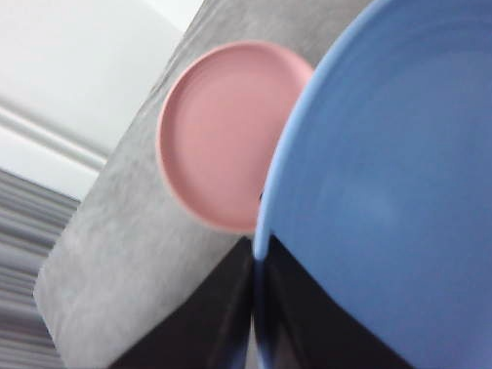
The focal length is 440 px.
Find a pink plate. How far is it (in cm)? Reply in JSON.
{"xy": [225, 108], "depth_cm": 45.9}
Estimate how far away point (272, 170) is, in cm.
12.7
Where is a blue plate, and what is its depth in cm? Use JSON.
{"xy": [412, 191], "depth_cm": 17.7}
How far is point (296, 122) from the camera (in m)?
0.128
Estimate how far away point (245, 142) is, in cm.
47.6
